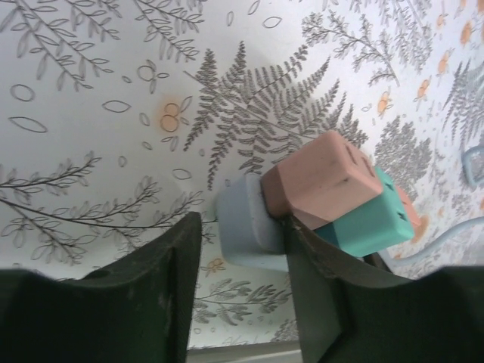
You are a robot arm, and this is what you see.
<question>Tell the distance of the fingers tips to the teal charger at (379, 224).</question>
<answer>It's 3 in.</answer>
